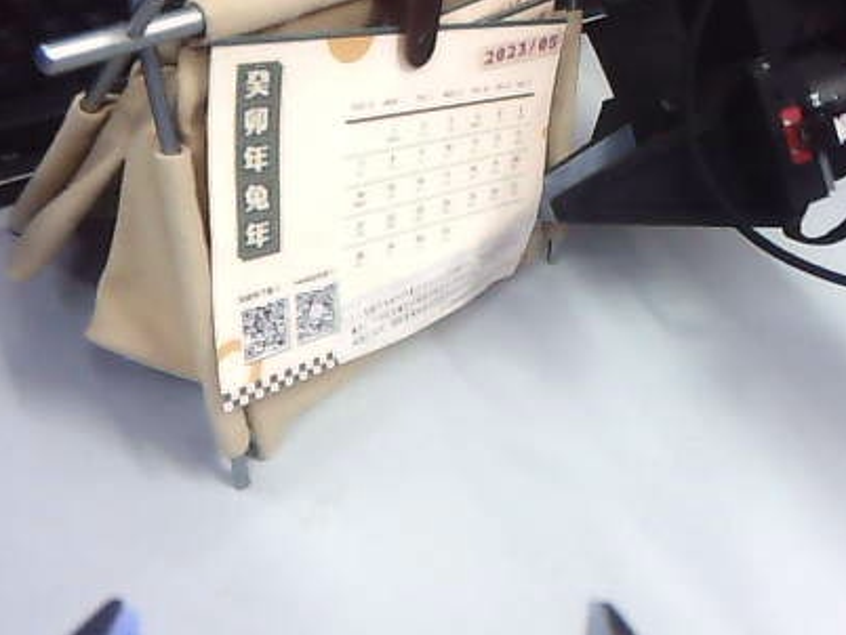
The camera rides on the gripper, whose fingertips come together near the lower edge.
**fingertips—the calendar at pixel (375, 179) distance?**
9.1in

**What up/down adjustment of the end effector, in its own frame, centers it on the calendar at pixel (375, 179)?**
2.3in down

